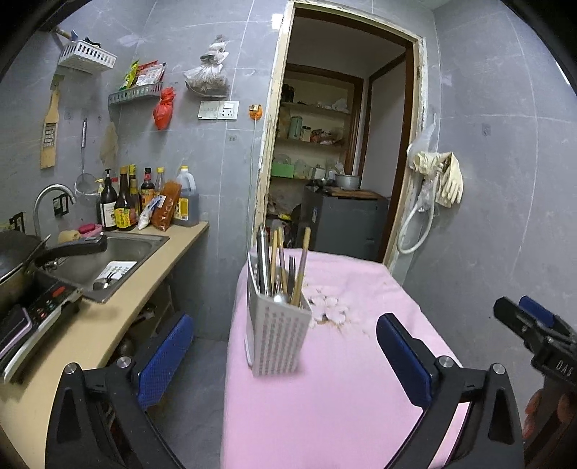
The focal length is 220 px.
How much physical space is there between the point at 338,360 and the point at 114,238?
0.874m

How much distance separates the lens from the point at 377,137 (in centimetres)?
159.6

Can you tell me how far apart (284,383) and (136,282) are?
42.5cm

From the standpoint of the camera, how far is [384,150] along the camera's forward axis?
1.480 meters

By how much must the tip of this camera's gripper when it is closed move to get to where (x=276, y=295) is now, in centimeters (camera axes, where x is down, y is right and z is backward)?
(3.2, -1.3, -20.6)

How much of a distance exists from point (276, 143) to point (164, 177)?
1494 mm

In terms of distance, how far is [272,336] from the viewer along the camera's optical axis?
276 millimetres

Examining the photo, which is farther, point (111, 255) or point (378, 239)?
point (378, 239)

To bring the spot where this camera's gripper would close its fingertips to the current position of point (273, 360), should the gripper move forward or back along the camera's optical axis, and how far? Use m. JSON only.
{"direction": "forward", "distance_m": 0.170}

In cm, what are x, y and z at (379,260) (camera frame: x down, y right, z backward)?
(5.1, 54.8, -120.6)

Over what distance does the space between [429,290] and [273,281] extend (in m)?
0.927

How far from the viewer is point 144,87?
589 millimetres

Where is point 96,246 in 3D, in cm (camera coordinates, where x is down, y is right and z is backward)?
(-0.8, -30.7, -26.5)

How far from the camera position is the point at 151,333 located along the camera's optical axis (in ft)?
2.427

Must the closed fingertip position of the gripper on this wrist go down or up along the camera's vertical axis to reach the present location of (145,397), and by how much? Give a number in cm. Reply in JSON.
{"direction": "down", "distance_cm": 1.9}

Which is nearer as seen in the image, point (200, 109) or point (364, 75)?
point (200, 109)

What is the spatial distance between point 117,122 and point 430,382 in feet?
4.180

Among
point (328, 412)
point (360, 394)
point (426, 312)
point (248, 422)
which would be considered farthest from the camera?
point (426, 312)

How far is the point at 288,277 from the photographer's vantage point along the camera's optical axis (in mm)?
364

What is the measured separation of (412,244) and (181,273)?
4.005 ft

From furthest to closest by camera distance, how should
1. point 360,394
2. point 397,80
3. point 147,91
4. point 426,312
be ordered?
point 397,80 > point 426,312 > point 147,91 > point 360,394

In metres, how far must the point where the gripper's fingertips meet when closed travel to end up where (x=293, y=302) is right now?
0.195

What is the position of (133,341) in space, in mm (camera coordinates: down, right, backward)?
(345, -584, -659)

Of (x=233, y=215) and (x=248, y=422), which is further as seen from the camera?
(x=233, y=215)

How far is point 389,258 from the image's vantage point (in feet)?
3.673

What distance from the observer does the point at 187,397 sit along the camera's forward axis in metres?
0.828

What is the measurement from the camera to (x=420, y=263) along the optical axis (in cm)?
100.2
